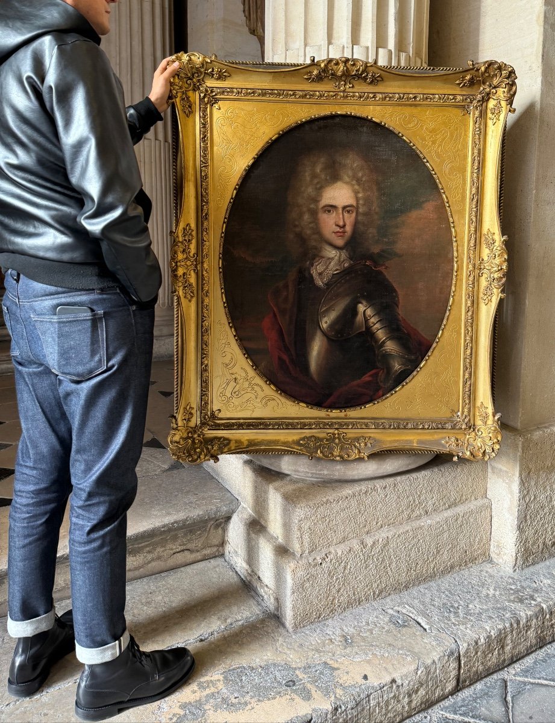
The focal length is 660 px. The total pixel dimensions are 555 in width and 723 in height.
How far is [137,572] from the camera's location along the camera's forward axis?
8.64 ft

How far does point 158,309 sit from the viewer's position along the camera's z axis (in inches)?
262

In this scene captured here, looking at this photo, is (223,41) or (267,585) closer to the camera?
(267,585)

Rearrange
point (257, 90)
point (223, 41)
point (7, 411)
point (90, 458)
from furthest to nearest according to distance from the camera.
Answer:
point (223, 41), point (7, 411), point (257, 90), point (90, 458)

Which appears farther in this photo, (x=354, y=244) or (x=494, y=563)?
(x=494, y=563)

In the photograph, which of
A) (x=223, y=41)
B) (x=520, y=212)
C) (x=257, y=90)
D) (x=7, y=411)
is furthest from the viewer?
(x=223, y=41)

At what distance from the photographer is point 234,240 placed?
2.25 meters

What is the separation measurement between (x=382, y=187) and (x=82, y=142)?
1111 mm

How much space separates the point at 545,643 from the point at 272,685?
118cm

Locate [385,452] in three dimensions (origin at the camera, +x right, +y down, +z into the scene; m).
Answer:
(0.40, 0.34, 2.44)

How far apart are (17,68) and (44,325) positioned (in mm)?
641

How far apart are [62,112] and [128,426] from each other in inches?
32.3

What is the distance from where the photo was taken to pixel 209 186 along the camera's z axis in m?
2.20

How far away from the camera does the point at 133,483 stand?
6.15ft

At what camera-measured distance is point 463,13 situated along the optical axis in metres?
2.76

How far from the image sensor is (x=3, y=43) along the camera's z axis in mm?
1638

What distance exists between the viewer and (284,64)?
2168mm

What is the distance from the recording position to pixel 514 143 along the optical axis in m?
2.61

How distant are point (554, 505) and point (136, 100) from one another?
203 inches

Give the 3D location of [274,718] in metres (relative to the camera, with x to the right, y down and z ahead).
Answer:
(-0.01, 1.06, 1.95)

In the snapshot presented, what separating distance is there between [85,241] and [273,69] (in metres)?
0.93

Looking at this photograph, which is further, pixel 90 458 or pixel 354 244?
pixel 354 244

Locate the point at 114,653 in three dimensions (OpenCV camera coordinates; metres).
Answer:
(-0.48, 0.85, 1.92)
